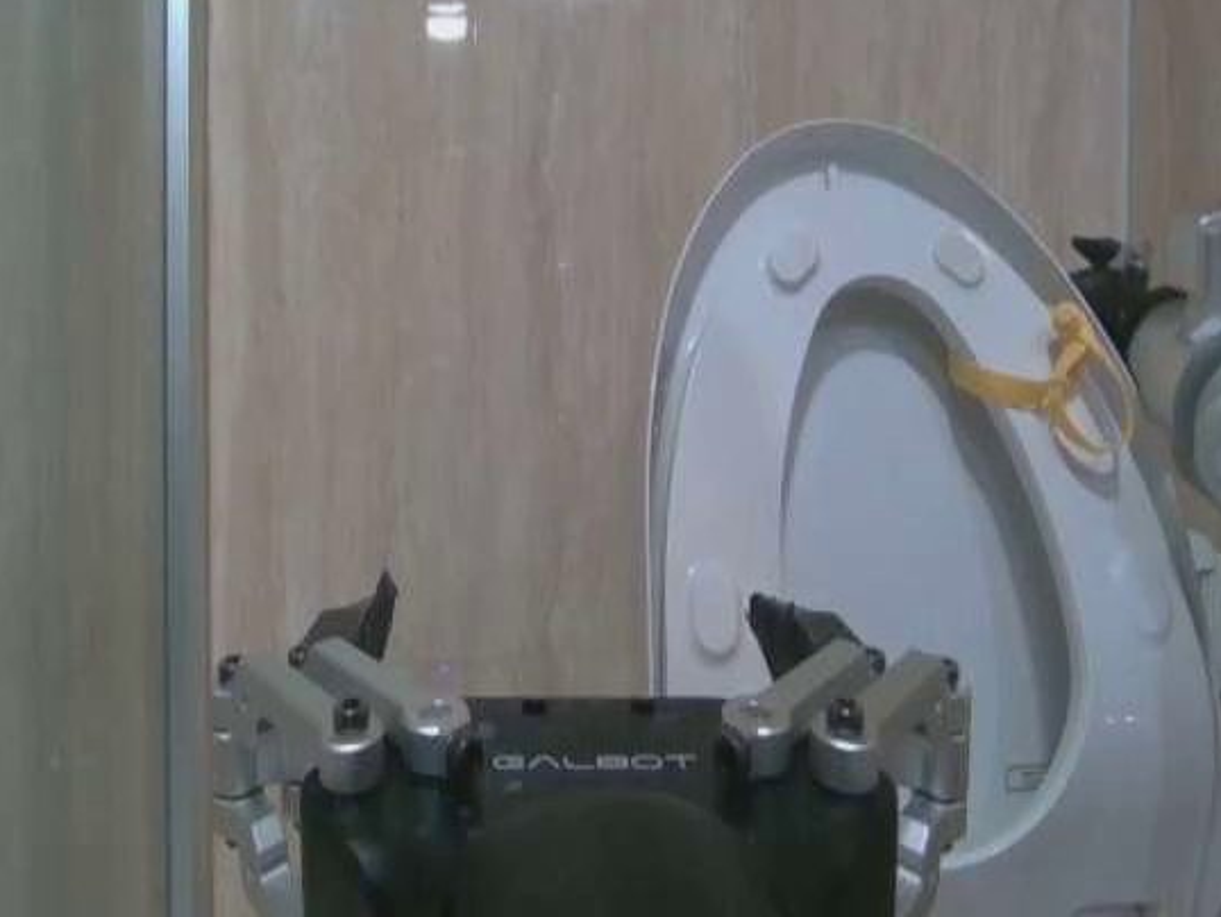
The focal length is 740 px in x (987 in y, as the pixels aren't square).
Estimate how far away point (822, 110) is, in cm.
81.6
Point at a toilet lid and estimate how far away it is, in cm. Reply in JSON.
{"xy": [829, 475], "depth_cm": 54.2}
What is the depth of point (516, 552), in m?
0.787
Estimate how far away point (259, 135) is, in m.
0.765
